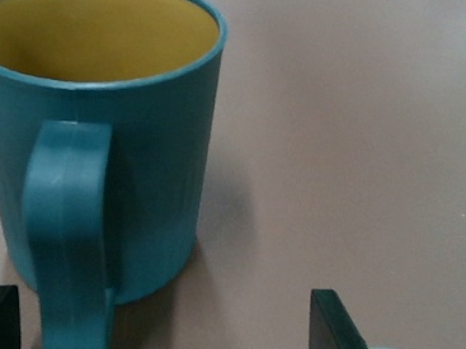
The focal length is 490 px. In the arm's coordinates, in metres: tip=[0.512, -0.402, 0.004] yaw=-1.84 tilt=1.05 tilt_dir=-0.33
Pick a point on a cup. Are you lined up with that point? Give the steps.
Cup: pixel (94, 130)
Going straight down, the gripper lands at: (166, 317)
Offset right in the picture ~ -0.020 m
Offset up in the picture ~ -0.002 m
Picture right, in the arm's axes = (cos(yaw), sin(yaw)) = (cos(-1.84), sin(-1.84)) = (-0.266, -0.964)
Picture up, in the arm's axes = (-sin(yaw), cos(yaw)) = (0.964, -0.266)
Move = offset right * picture right + offset up * picture up = -0.020 * (-0.266, -0.964) + (-0.002) * (0.964, -0.266) = (0.003, 0.020) m
Goal = tip + move = (0.512, -0.402) + (0.003, 0.020) = (0.515, -0.382) m
Distance to move = sqrt(0.003**2 + 0.020**2) = 0.02022 m
Lined up (within 0.02 m)? 0.02022 >= 0.02, so no
